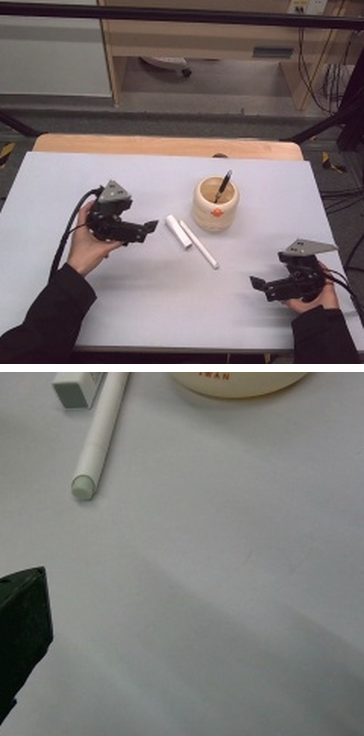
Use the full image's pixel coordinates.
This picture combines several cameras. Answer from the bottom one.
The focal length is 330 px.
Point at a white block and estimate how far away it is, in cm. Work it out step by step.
Position in the image: (79, 389)
Edges: (55, 390), (96, 390)
Span in pixels = 96 - 55 = 41 px
True span ≈ 2.5 cm
Depth = focal length * true span / span in pixels = 330 * 2.5 / 41 = 20.1 cm
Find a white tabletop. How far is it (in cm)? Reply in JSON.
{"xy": [254, 524], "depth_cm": 14.9}
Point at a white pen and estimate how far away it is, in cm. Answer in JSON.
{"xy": [100, 436], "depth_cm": 17.9}
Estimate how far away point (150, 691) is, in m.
0.12
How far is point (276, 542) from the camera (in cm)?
14.2
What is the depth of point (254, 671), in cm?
11.7
